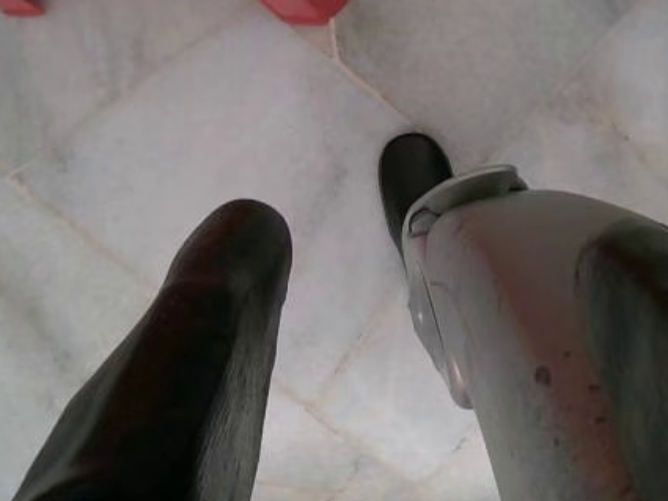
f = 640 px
### From the camera's point of view, which is nearer: the surface at (x=24, y=344) or the surface at (x=631, y=96)?
The surface at (x=631, y=96).

### What's the range from the camera to the surface at (x=91, y=153)?
62.9cm.

### How far into the scene is the surface at (x=62, y=296), counting from the camera?
66.1cm.

### Along the viewing direction, how far away is the surface at (x=7, y=233)?
65.5cm.

### How far does the surface at (x=631, y=96) sit from the surface at (x=24, y=344)?
63.9cm.

